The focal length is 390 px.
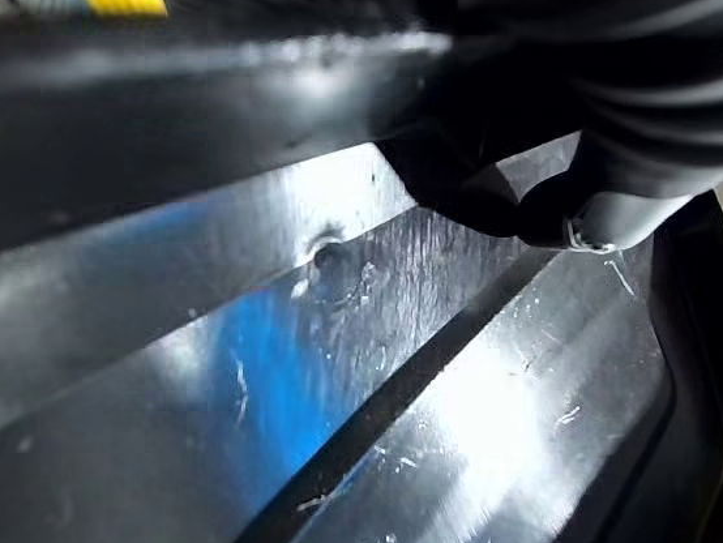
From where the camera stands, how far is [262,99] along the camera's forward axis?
0.078m

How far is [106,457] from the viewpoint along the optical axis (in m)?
0.099

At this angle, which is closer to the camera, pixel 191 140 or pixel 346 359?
pixel 191 140

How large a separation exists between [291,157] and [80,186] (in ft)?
0.147

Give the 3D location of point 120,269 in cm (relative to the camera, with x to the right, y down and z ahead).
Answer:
(-5.9, -0.1, 10.2)

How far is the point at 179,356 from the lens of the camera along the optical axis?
109 millimetres

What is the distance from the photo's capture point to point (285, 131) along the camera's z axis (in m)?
0.092

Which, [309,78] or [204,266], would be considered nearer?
[309,78]

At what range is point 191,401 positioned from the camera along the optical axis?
10.9cm

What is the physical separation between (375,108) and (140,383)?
90mm

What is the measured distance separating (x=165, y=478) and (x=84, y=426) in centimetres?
2.3

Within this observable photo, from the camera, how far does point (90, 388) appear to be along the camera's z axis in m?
0.100

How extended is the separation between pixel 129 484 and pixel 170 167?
7.7 cm

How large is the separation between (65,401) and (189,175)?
0.200 ft

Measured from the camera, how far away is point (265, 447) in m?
0.114

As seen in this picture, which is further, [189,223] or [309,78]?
[189,223]

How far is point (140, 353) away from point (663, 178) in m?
0.119

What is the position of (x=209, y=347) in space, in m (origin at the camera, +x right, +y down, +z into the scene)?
(-0.042, 0.021, 0.112)

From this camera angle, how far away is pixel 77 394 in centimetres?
9.8

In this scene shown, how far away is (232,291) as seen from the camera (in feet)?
0.377

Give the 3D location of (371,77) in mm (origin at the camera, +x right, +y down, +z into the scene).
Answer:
(2, -40, 81)
